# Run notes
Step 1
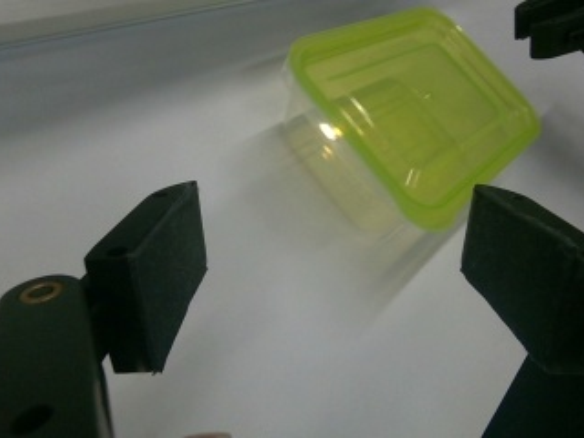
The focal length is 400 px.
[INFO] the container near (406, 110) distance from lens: 0.20 meters
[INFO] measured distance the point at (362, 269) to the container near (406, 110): 0.08 meters
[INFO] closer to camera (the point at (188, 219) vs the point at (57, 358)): the point at (57, 358)
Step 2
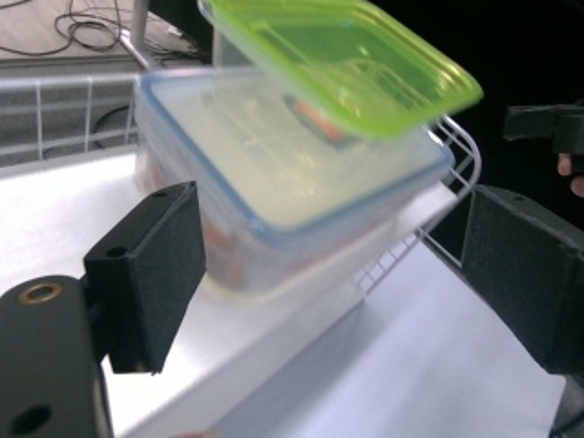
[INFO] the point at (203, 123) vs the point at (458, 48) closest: the point at (203, 123)
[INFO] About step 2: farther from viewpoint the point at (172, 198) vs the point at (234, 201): the point at (234, 201)
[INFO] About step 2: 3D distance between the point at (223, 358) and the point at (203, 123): 0.12 meters
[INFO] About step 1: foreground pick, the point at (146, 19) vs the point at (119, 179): the point at (119, 179)
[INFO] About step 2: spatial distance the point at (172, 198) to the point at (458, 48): 1.20 meters
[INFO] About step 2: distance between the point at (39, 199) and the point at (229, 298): 0.12 meters
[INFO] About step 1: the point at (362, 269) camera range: 0.20 meters
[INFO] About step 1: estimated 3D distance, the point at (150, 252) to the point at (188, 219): 0.02 meters
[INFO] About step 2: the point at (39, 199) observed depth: 0.22 meters
